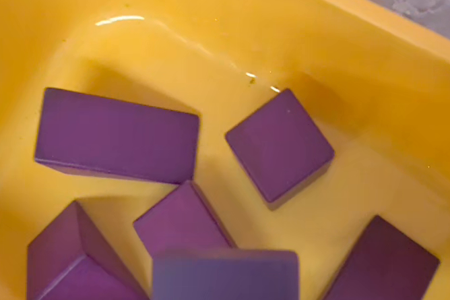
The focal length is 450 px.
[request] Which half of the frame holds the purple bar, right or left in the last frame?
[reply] Left
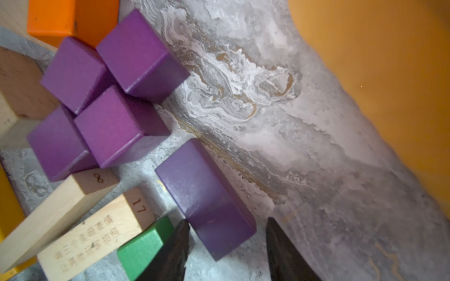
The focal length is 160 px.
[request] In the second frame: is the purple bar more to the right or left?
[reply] Left
